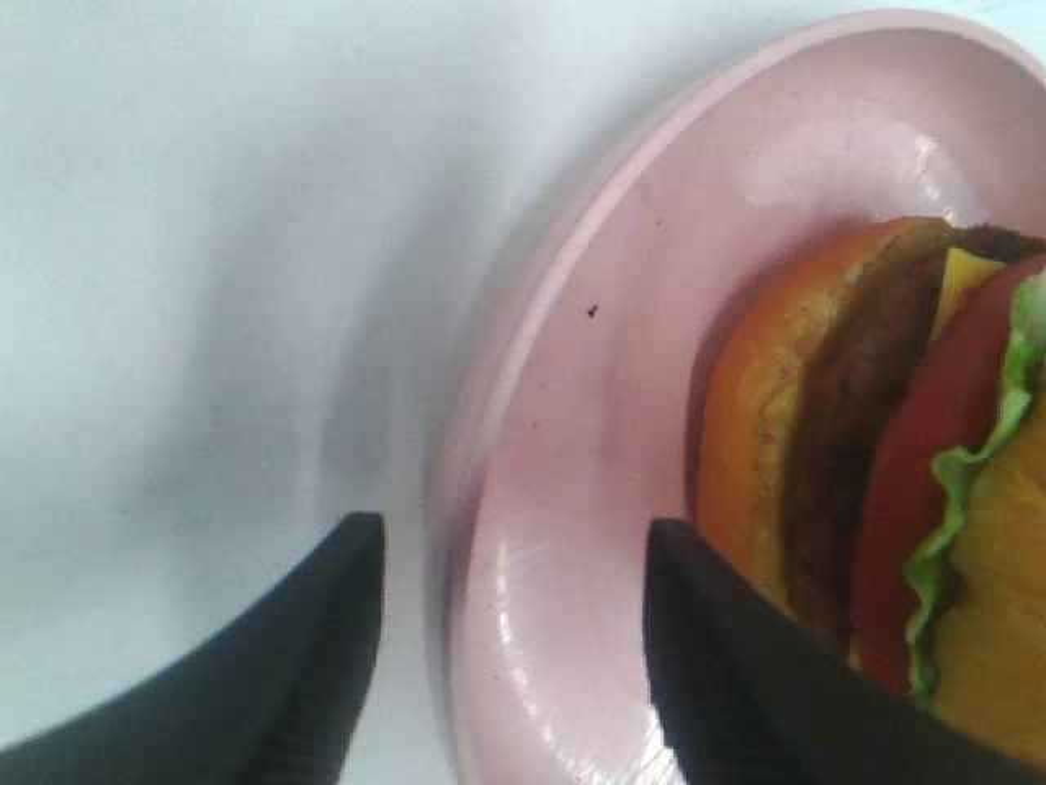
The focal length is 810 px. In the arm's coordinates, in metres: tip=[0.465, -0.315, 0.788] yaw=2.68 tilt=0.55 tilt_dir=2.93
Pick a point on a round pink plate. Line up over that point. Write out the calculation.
Round pink plate: pixel (572, 493)
Spot straight below the gripper: (459, 522)
Offset right in the picture ≈ 0.024 m
Offset up in the picture ≈ 0.000 m
Picture right, in the arm's axes = (cos(yaw), sin(yaw)) = (cos(2.68), sin(2.68)) = (-0.895, 0.445)
Picture up, in the arm's axes = (-sin(yaw), cos(yaw)) = (-0.445, -0.895)
Move = offset right * picture right + offset up * picture up = 0.024 * (-0.895, 0.445) + 0.000 * (-0.445, -0.895) = (-0.021, 0.011) m
New position = tip + move = (0.465, -0.315) + (-0.021, 0.011) = (0.444, -0.304) m
Distance to move = sqrt((-0.021)^2 + 0.011^2) = 0.024 m
Already lined up (within 0.02 m)? 0.024 >= 0.02, so no
